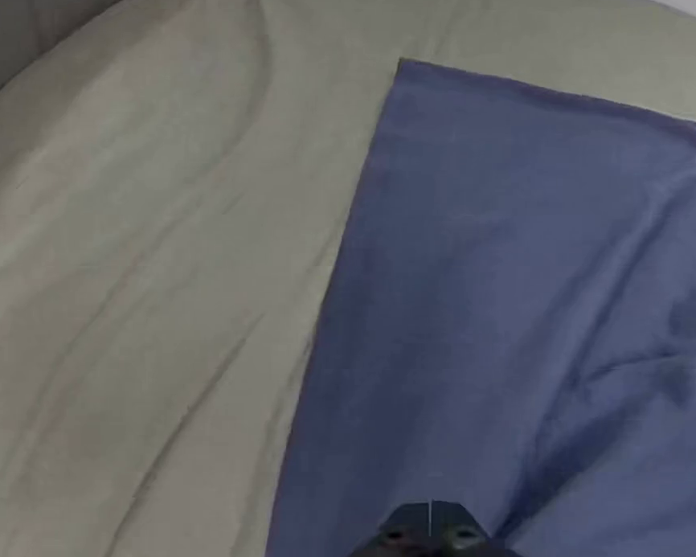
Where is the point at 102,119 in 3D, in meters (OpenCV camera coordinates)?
(-0.232, -0.149, 0.379)

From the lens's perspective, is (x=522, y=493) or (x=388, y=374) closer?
(x=522, y=493)

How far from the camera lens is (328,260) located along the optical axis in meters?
0.25

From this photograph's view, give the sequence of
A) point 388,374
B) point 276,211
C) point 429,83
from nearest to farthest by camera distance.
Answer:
point 388,374, point 276,211, point 429,83

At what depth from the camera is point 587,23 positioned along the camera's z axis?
21.46 inches

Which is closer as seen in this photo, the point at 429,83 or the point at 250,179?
the point at 250,179

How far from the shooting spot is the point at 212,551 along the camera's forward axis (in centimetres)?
16.3

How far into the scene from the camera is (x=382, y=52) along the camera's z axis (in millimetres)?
429

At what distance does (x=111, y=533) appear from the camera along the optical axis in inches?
6.64

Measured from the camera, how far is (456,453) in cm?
18.2

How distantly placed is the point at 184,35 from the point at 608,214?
507 millimetres

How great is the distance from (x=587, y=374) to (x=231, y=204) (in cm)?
23.3

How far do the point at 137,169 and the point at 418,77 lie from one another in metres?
0.25

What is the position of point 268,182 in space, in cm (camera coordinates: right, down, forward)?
(-5.4, -6.4, 30.0)

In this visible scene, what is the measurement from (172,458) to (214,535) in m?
0.04

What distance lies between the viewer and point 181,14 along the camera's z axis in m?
0.56

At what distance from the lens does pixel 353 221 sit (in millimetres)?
273

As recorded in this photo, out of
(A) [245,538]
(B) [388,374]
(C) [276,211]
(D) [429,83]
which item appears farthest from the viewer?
(D) [429,83]

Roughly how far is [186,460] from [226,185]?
18.1cm

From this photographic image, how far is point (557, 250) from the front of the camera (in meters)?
0.25

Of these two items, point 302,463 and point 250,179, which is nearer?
point 302,463

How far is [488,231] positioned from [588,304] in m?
0.07

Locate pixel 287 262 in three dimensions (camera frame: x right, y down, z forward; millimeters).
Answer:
(-34, -9, 256)
